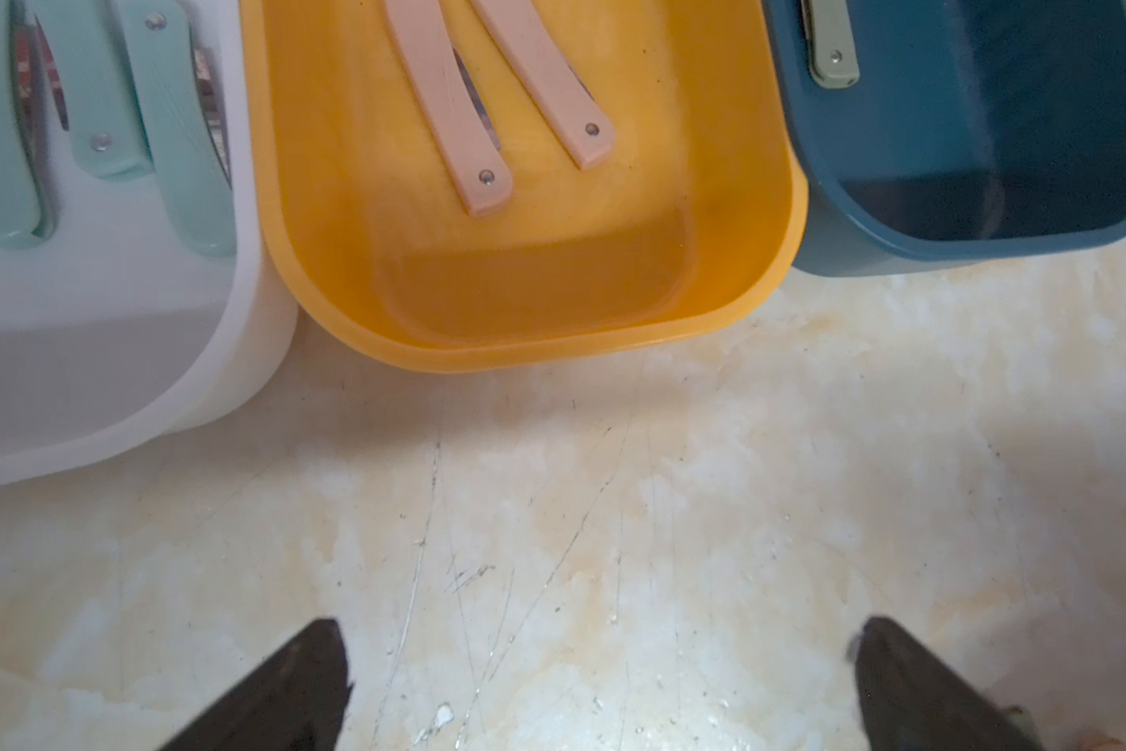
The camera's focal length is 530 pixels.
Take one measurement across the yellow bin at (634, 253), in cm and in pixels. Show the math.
Real span ≈ 16.1 cm
Opposite edges: (253, 131), (776, 86)
Apparent span = sqrt((776 - 253)^2 + (131 - 86)^2) = 525 px
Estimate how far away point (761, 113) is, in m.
0.184
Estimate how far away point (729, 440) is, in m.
0.224
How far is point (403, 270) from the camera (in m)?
0.207
